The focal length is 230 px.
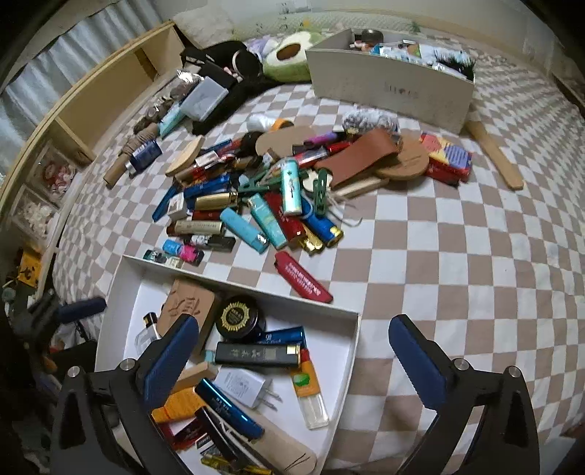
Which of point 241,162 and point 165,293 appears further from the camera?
point 241,162

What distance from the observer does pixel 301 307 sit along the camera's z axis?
0.198 meters

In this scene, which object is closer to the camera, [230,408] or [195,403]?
[230,408]

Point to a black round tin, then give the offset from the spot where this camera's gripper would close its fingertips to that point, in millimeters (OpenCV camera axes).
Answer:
(240, 319), offset (-53, 27, 73)

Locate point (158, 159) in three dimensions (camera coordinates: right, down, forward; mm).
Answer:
(-314, -214, 422)

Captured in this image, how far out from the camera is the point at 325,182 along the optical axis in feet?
0.807

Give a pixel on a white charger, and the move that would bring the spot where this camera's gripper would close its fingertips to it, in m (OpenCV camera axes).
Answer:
(242,385), offset (-0.049, 0.086, 0.048)

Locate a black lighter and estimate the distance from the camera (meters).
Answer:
[255,354], 0.184 meters

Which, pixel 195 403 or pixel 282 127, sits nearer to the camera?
pixel 195 403

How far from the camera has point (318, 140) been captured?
0.903 ft

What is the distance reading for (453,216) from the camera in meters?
0.224

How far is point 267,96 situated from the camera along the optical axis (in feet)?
1.436

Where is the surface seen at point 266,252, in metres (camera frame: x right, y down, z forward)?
(-0.033, 0.001, 0.262)

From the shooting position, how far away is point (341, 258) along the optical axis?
9.36 inches

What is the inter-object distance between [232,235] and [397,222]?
0.204 m

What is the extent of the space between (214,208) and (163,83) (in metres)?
0.906

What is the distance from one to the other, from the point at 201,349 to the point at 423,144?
0.388 meters

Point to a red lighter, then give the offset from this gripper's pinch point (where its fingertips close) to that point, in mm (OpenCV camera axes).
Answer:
[301,281], offset (6, -6, 98)

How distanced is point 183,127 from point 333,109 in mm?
381

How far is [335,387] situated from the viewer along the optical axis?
182 millimetres

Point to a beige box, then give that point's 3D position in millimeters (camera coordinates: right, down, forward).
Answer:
(387,84), at (158, -285, 284)

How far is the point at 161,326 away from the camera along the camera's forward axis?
0.696ft

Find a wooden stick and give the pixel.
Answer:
[493, 154]
